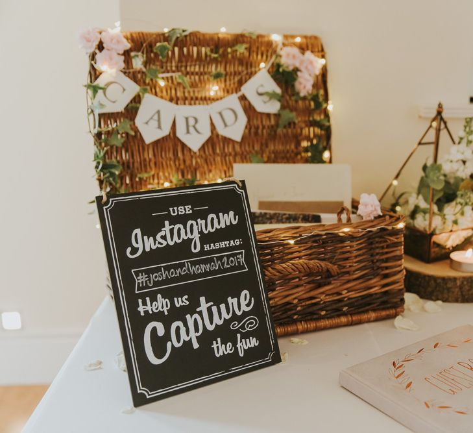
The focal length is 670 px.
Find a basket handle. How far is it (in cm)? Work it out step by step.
Pixel: (300, 268)
Endpoints: (265, 270), (337, 267)
Span in pixels = sqrt((337 - 265)^2 + (270 - 267)^2) = 72 px
Actual span ≈ 11.4 cm
Depth = focal length * actual span / span in pixels = 670 * 11.4 / 72 = 106.1 cm
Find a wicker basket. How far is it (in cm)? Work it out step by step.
Pixel: (200, 86)
Endpoints: (101, 127), (327, 88)
Span in pixels = sqrt((327 - 101)^2 + (127 - 88)^2) = 229 px
Actual span ≈ 45.8 cm
Depth = focal length * actual span / span in pixels = 670 * 45.8 / 229 = 134.0 cm
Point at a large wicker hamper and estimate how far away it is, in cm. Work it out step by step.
Pixel: (334, 272)
Endpoints: (266, 284), (403, 261)
Span in pixels = sqrt((403 - 266)^2 + (284 - 261)^2) = 139 px
Actual span ≈ 22.8 cm
Depth = focal length * actual span / span in pixels = 670 * 22.8 / 139 = 109.9 cm
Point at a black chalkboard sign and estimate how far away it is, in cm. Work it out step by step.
Pixel: (186, 287)
Endpoints: (170, 189), (204, 384)
Span in pixels = sqrt((204 - 170)^2 + (384 - 189)^2) = 198 px
Actual span ≈ 28.7 cm
Depth = focal length * actual span / span in pixels = 670 * 28.7 / 198 = 97.1 cm
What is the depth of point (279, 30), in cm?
140.1
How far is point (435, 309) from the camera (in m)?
1.191
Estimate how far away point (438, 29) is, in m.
1.431
